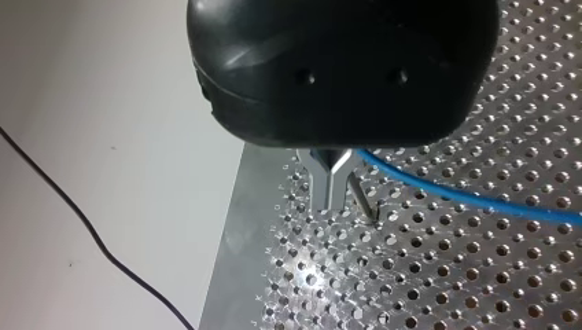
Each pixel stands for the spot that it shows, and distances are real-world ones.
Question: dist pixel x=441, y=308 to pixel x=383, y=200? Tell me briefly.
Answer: Around 9.4 centimeters, point to point.

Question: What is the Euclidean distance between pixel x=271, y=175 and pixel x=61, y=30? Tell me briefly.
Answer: About 186.4 centimeters.

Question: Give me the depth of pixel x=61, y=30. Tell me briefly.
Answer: 183.4 centimeters from the camera.

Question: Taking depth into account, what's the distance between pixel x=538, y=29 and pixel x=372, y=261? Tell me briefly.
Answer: 25.0 centimeters or so.

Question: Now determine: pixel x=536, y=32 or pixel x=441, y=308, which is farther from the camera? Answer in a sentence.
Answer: The farther one is pixel x=536, y=32.

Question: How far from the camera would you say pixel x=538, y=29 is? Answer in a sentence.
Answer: Pixel x=538, y=29 sits about 36.6 centimeters away.

